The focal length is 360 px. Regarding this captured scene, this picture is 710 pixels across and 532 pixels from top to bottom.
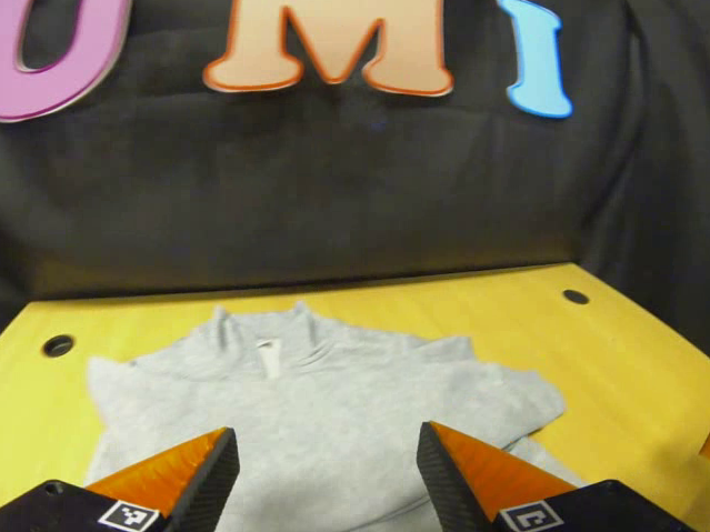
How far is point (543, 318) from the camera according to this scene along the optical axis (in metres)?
0.48

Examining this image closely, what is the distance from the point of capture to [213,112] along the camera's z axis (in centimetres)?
36.7

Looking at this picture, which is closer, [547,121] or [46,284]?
[46,284]

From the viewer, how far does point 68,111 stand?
11.65 inches

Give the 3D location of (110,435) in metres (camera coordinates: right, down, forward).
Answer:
(-0.226, 0.179, 0.237)

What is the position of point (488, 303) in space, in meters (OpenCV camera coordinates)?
(0.207, 0.064, 0.519)

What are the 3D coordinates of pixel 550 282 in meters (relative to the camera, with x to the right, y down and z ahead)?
(0.370, 0.031, 0.599)

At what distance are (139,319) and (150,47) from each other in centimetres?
41.2

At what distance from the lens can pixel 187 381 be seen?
327 mm

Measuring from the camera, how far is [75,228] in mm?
377

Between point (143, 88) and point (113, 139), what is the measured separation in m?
0.08

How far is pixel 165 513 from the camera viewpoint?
0.210 feet

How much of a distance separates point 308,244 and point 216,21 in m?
0.37

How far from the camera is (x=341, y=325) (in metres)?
0.43

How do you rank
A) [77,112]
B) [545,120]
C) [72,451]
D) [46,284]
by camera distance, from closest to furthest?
[72,451], [77,112], [46,284], [545,120]

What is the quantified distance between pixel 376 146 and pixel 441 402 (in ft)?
1.18

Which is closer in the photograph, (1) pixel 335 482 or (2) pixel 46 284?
(1) pixel 335 482

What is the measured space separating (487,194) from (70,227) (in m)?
0.62

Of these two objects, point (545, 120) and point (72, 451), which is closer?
point (72, 451)

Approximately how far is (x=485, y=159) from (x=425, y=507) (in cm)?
50.9

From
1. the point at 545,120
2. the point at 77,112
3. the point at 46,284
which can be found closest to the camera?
the point at 77,112

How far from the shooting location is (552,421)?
292mm

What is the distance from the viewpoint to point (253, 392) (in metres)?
0.33
